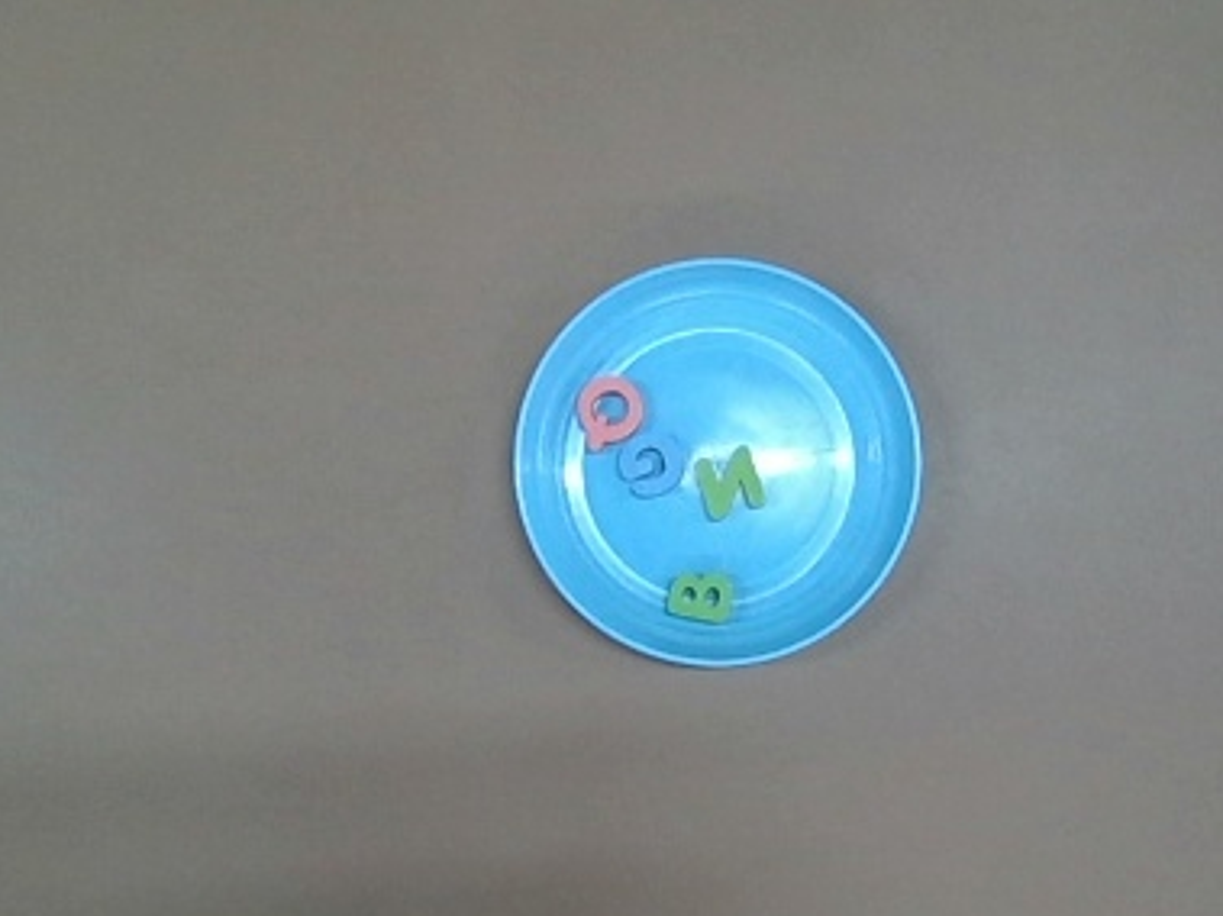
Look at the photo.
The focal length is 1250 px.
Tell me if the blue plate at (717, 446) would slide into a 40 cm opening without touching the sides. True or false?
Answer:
true
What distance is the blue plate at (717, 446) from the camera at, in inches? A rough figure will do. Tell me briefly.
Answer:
The estimated depth of the blue plate at (717, 446) from the camera is 25 in.
